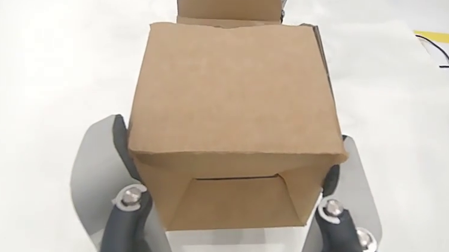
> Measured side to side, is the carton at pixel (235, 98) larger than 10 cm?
No
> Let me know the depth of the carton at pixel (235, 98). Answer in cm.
10.8 cm
